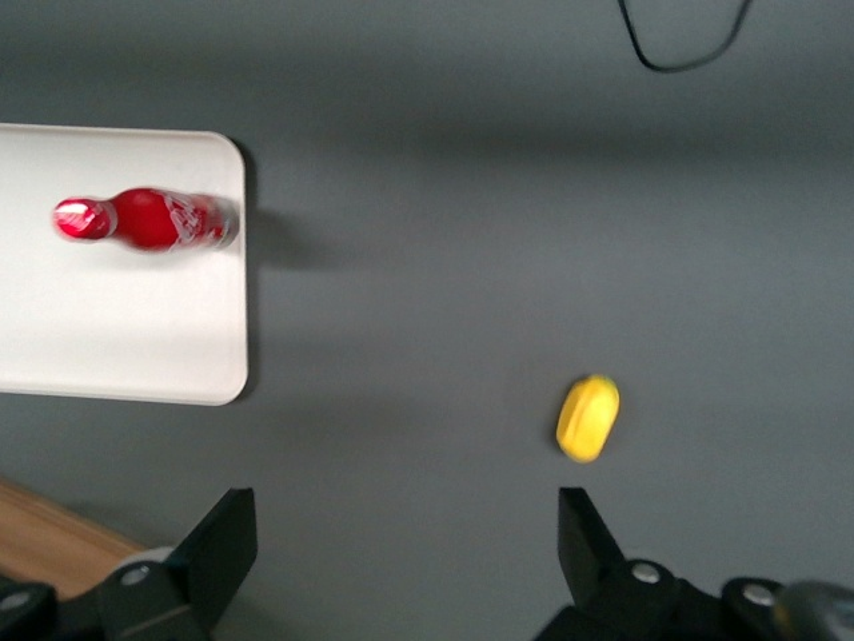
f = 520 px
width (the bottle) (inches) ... 1.8
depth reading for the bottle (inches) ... 14.8
